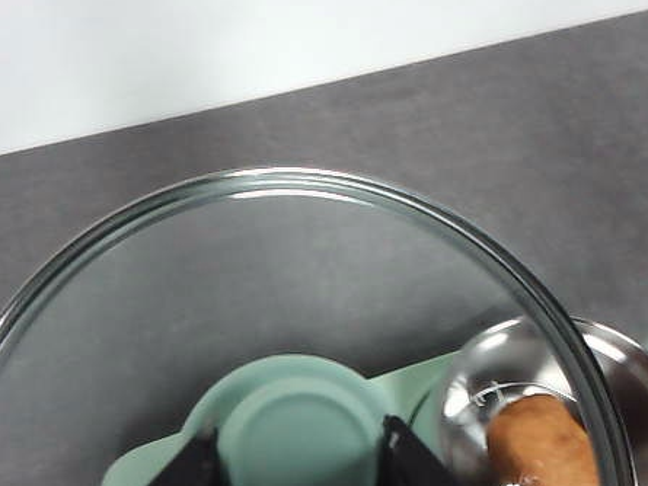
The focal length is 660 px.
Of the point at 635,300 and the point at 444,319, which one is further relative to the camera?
the point at 635,300

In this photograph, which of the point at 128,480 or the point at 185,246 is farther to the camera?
the point at 185,246

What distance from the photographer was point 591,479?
354 millimetres

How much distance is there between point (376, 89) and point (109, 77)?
0.261 metres

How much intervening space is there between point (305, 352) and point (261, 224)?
0.389 ft

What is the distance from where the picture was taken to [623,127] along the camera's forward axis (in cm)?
69.4

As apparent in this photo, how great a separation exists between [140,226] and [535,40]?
67.9cm

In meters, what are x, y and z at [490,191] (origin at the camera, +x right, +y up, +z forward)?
(0.155, 0.048, 0.631)

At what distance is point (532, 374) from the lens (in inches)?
15.68

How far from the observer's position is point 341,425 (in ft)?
0.357

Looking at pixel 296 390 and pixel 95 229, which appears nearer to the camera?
pixel 296 390

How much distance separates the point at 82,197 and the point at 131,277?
0.107 m

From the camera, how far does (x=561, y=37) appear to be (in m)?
0.755

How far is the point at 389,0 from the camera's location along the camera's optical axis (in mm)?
627

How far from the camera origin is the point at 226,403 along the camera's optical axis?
0.117 metres

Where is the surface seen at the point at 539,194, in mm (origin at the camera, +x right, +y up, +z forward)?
(203, 45, 636)

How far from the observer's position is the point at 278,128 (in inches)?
25.31
